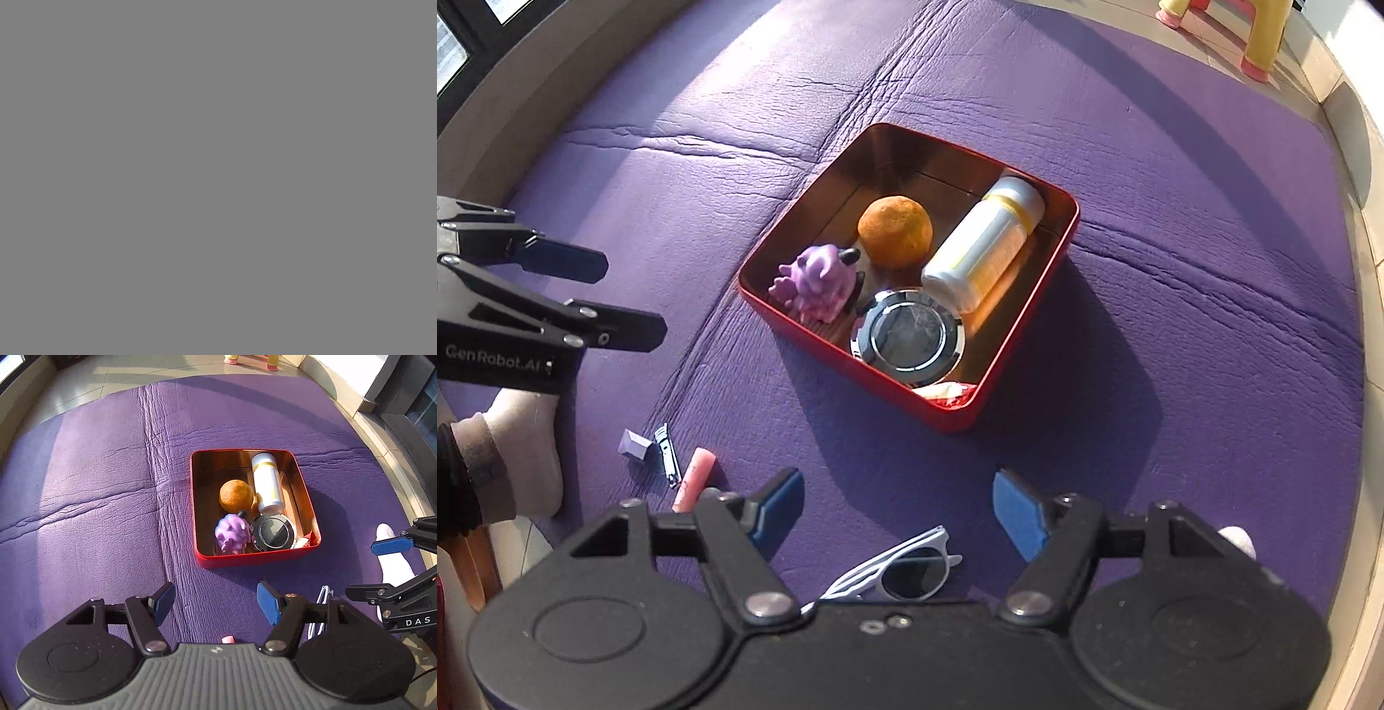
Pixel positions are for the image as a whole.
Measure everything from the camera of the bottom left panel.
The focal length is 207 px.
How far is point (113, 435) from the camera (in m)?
0.421
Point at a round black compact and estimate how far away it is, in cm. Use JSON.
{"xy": [273, 534], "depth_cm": 31.0}
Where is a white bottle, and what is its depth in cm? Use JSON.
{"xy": [267, 483], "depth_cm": 32.1}
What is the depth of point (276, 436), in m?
0.440
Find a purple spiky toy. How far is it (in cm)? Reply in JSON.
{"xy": [232, 533], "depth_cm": 26.9}
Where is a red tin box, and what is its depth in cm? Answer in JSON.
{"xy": [255, 555], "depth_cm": 27.0}
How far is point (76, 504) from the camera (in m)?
0.353
